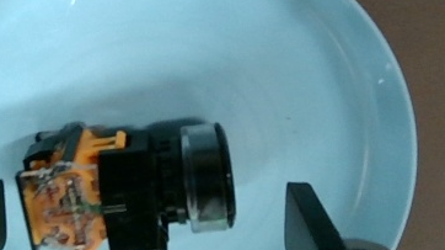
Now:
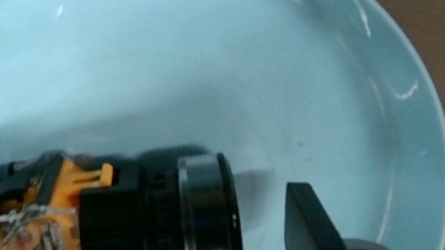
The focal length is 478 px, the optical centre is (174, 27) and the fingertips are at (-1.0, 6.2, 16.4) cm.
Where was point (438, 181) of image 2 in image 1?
[405, 153]
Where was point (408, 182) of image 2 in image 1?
[380, 154]
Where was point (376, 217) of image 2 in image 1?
[354, 184]
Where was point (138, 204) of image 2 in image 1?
[147, 164]
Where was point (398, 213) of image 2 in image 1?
[372, 180]
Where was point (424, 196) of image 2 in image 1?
[394, 166]
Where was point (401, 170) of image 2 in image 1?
[374, 143]
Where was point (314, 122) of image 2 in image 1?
[299, 99]
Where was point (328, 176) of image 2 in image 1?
[312, 148]
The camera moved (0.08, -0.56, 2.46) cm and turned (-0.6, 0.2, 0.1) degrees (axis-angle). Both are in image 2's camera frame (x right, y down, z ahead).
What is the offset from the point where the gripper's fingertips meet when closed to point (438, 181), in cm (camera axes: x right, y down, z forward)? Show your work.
Same point in image 1: (405, 153)
Lens distortion: small
Without the rotation = (405, 153) rotated by (0.6, -0.2, -0.1) degrees = (403, 147)
Shift in x = 403 - 438 = -35 px
Pixels from centre = 403 - 174 = 229 px
Depth = (focal length * move right - pixels from centre * move ahead) / shift = (478 * 0.08 - 229 * 2.46) / (-35) = (38.24 - 563.34) / (-35) = -525.1 / (-35) = 15.0 cm
Right of the camera = (x - centre x) * depth / focal length = (438 - 174) * 15.0 / 478 = 8.3 cm
Down from the camera = (y - centre y) * depth / focal length = (181 - 27) * 15.0 / 478 = 4.8 cm
From the fingertips = (right, down, depth) - fingertips = (8.3, 4.8, 15.0) - (-1.0, 6.2, 16.4) = (9.3, -1.4, -1.4) cm
If I closed now, would that point be between the fingertips? no
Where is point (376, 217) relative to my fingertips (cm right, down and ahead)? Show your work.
Same point in image 1: (354, 184)
Lens distortion: small
Without the rotation = (354, 184) rotated by (0.6, -0.2, -0.1) degrees = (352, 178)
Shift in y = 178 - 217 = -39 px
Pixels from centre = 178 - 27 = 151 px
Depth = (focal length * move down - pixels from centre * move ahead) / shift = (478 * (-0.56) - 151 * 2.46) / (-39) = (-267.68 - 371.46) / (-39) = -639.14 / (-39) = 16.4 cm
Right of the camera = (x - centre x) * depth / focal length = (376 - 174) * 16.4 / 478 = 6.9 cm
Down from the camera = (y - centre y) * depth / focal length = (217 - 27) * 16.4 / 478 = 6.5 cm
From the fingertips = (right, down, depth) - fingertips = (6.9, 6.5, 16.4) - (-1.0, 6.2, 16.4) = (7.9, 0.3, 0.0) cm
If I closed now, would that point be between the fingertips? no
